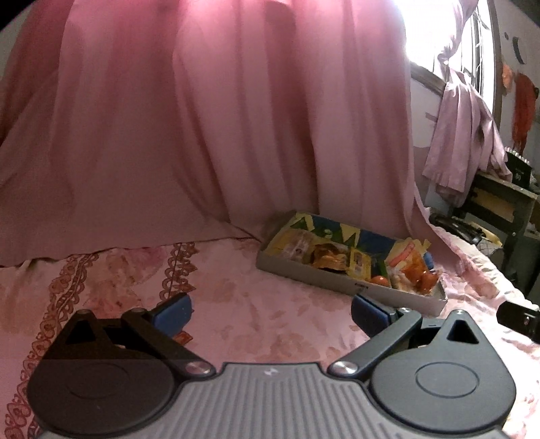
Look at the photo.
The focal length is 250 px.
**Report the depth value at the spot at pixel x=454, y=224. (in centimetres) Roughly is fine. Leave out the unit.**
65

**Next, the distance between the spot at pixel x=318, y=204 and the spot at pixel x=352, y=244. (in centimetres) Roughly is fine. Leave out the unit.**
13

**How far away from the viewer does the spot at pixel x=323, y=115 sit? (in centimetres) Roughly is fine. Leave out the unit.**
49

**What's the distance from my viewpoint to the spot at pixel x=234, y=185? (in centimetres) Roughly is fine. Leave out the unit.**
53

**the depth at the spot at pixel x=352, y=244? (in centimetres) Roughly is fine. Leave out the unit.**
58

